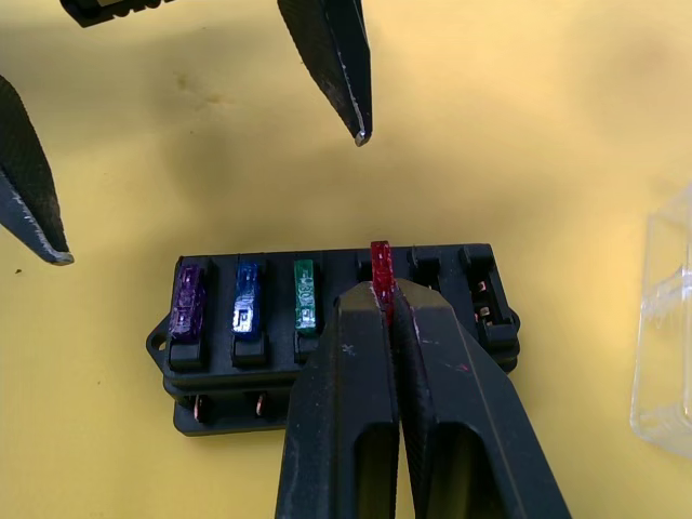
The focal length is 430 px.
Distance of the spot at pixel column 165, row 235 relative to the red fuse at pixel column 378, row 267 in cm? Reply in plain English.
Approximately 8.1 cm.
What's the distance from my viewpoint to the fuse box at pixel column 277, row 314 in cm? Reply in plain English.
Roughly 11.3 cm from the viewpoint.
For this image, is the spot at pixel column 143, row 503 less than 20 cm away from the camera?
yes
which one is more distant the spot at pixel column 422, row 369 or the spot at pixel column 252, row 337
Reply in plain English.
The spot at pixel column 252, row 337 lies farther out.
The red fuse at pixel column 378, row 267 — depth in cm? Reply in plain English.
Approximately 10.4 cm.
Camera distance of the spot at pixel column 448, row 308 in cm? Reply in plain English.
About 7.9 cm from the camera.
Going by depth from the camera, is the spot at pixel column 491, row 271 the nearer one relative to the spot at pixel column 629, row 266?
yes
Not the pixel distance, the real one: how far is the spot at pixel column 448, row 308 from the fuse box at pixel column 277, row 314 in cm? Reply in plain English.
Straight line: 5.1 cm.
